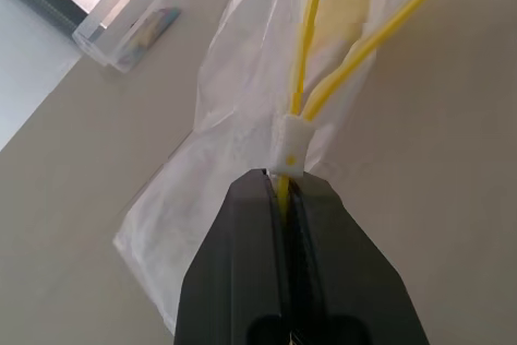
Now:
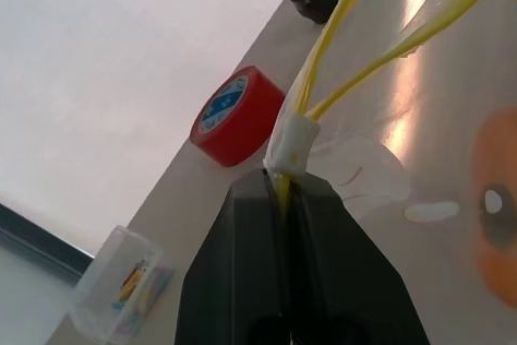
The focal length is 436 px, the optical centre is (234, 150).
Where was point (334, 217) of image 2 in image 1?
on the gripper
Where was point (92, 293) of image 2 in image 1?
[98, 28]
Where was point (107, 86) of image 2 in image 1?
out of view
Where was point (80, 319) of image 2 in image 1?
[84, 46]
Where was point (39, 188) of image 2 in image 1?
out of view
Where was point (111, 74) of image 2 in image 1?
out of view
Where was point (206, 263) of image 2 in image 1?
on the gripper
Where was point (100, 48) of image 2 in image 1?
out of view
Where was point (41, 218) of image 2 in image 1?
out of view
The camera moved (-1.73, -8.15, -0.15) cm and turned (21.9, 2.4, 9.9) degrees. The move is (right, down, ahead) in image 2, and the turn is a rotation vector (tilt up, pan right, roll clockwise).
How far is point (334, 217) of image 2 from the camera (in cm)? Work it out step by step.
Same point in image 1: it moves with the camera, so can't triangulate
Estimated depth ≈ 7.4 cm
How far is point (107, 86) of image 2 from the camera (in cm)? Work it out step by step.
Same point in image 1: out of view, so can't triangulate
Estimated depth ≈ 84.3 cm
